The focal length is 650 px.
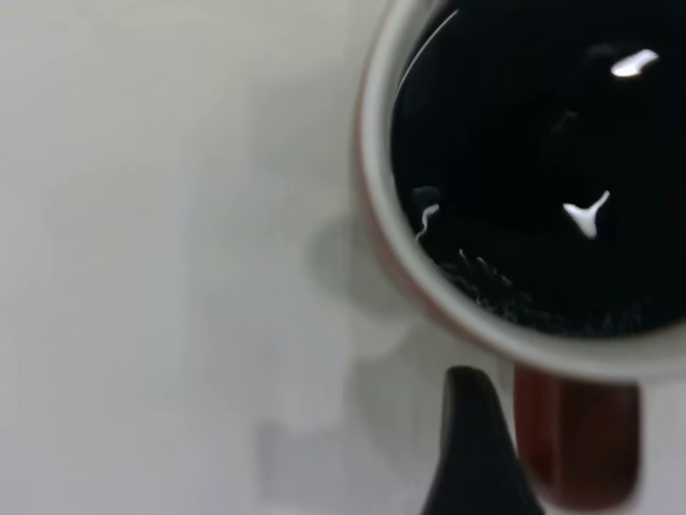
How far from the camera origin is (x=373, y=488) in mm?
201

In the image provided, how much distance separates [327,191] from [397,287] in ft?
0.12

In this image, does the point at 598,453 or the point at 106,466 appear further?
the point at 106,466

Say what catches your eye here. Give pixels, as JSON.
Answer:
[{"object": "liquid", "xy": [536, 161]}, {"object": "cup", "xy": [515, 322]}]

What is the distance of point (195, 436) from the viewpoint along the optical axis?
208 mm

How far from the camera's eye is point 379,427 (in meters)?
0.20

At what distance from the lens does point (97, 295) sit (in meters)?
0.21

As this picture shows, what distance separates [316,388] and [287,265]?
0.04 meters

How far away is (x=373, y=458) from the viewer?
0.655ft

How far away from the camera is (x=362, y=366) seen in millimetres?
198

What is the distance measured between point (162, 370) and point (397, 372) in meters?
0.07

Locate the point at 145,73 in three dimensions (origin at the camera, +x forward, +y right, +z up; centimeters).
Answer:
(20.6, -6.4, 6.0)

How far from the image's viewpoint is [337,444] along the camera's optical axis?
20.1 cm

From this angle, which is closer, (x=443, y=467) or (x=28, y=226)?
(x=443, y=467)

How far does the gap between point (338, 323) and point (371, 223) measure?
0.104 ft

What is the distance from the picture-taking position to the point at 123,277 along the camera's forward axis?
0.21m

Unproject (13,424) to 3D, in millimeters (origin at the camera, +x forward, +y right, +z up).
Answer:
(216, -110, -52)

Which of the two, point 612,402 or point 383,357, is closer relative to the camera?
point 612,402
